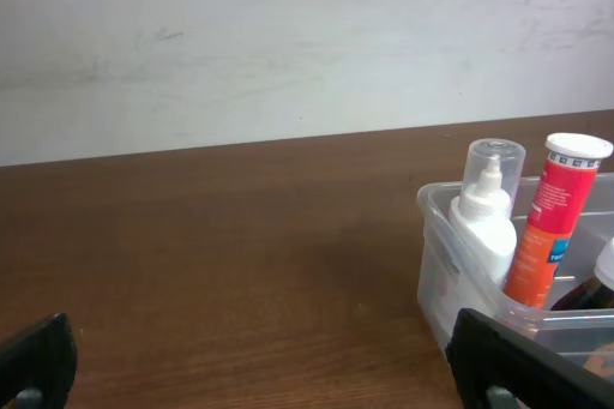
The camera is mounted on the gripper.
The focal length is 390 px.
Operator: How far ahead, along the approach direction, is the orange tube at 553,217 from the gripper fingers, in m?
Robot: About 0.160 m.
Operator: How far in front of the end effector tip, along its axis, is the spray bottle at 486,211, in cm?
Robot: About 14.3 cm.
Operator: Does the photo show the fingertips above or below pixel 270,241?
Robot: Below.
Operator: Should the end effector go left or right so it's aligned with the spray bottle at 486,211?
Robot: Right.
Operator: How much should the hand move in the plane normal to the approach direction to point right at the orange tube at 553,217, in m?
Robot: 0.197 m right; 0.059 m down.
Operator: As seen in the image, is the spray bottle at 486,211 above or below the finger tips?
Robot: Above.
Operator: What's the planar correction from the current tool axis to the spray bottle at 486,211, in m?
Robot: 0.138 m right; 0.045 m down.
